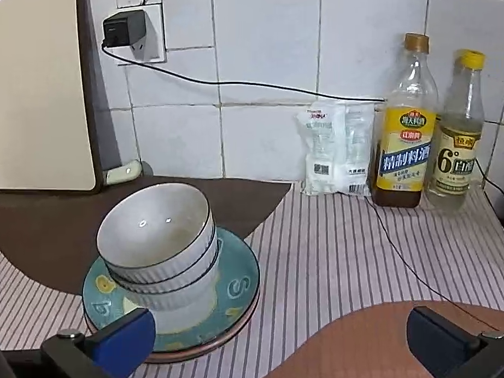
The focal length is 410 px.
Q: If a printed copy of the photo were rotated by 180 degrees once, where would the teal plate near <105, 301> be, right or left?
A: Right
Q: Suppose another picture is butted against this photo's right edge. Is the yellow-labelled bottle near <409, 118> nearer that shared border than the opposite edge?
A: Yes
Q: Suppose a robot drags the teal plate near <105, 301> a little to the right. Relative to the image, is that toward the centre or away from the centre?
A: Toward the centre
